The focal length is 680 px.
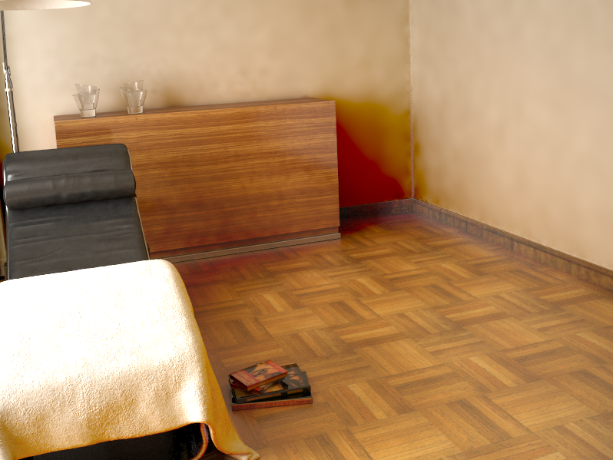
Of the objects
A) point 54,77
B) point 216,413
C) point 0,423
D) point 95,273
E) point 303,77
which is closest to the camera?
point 0,423

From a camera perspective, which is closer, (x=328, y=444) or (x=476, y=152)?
(x=328, y=444)

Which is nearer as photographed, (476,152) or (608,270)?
(608,270)

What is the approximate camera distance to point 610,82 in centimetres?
316

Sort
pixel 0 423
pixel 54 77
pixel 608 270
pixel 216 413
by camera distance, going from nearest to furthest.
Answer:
1. pixel 0 423
2. pixel 216 413
3. pixel 608 270
4. pixel 54 77

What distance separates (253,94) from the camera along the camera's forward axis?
4454 millimetres

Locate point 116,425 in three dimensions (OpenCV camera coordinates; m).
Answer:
(-0.52, 0.53, 1.92)

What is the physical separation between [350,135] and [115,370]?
3146 millimetres

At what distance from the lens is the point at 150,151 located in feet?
12.7

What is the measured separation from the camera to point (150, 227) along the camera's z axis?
13.0 feet

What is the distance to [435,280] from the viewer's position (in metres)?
3.60

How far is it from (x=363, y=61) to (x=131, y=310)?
3.08 meters

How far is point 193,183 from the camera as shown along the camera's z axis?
400 centimetres

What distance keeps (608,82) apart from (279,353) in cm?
197

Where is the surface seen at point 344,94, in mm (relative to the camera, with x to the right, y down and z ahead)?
(267, -950, 4686)

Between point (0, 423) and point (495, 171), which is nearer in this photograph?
point (0, 423)

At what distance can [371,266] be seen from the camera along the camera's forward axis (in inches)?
152

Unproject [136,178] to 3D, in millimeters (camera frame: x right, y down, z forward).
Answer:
(-979, -296, 3875)

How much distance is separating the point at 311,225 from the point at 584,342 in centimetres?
193

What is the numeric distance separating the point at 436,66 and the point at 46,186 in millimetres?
2695

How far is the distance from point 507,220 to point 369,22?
5.50ft

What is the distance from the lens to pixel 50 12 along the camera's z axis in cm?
390

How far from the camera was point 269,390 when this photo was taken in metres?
2.45
